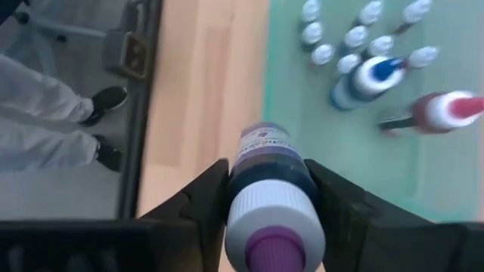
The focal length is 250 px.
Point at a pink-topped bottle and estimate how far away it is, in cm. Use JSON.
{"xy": [442, 112], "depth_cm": 18.5}
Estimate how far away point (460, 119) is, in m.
0.181
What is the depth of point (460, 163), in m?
0.268
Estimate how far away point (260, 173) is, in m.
0.083
